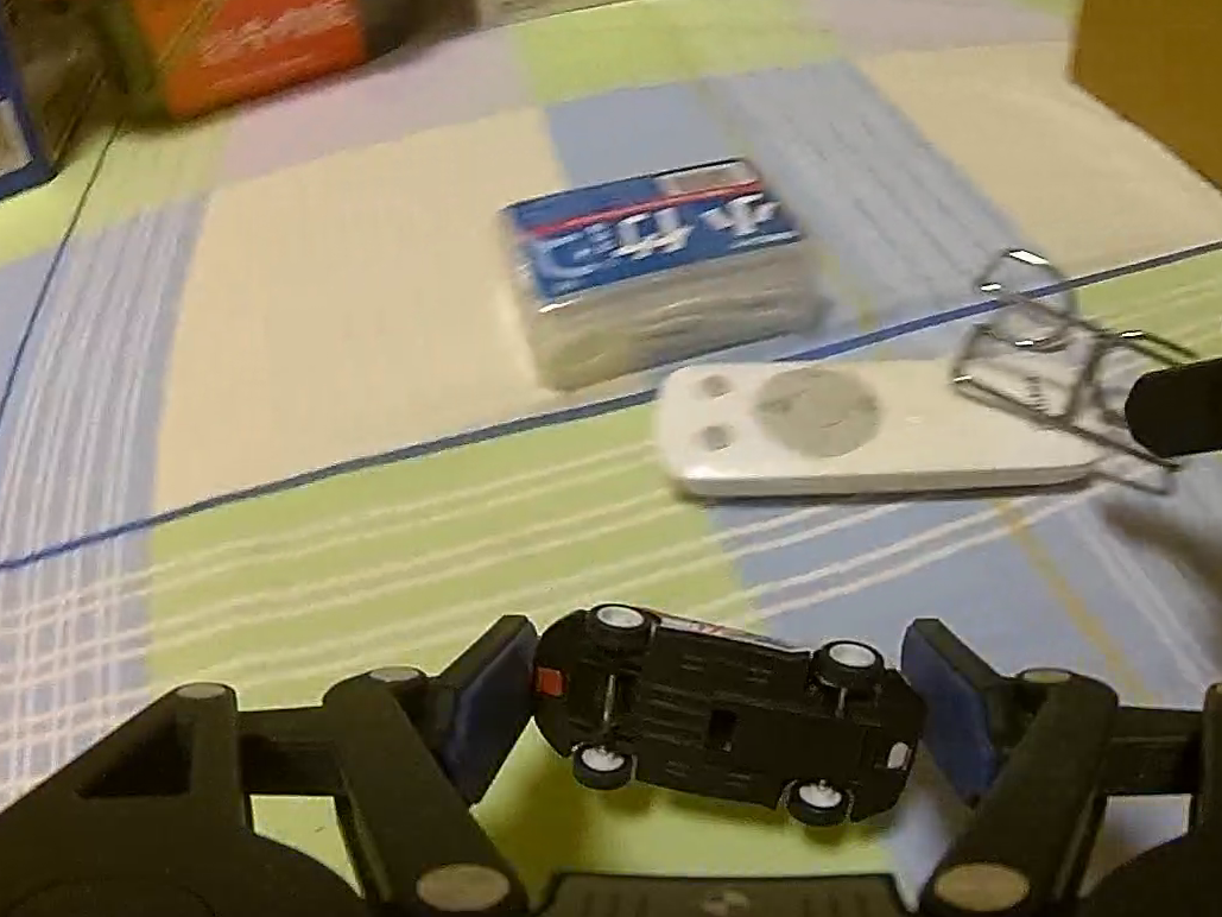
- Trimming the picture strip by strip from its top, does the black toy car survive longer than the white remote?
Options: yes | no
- yes
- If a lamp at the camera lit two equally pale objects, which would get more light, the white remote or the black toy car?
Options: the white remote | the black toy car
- the black toy car
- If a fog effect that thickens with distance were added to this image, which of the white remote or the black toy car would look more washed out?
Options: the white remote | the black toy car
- the white remote
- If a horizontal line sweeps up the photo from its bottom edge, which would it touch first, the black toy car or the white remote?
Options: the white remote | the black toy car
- the black toy car
